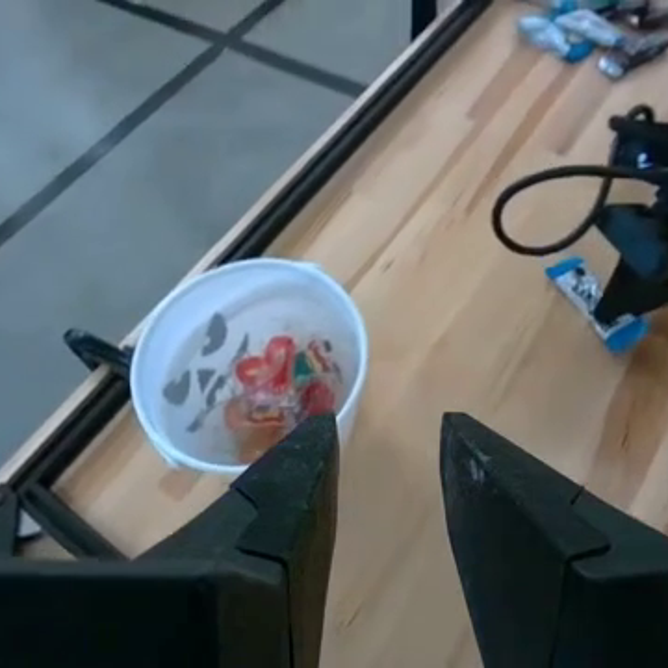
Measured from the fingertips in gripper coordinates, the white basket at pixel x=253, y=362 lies 3 inches to the left, 4 inches down and 12 inches forward.
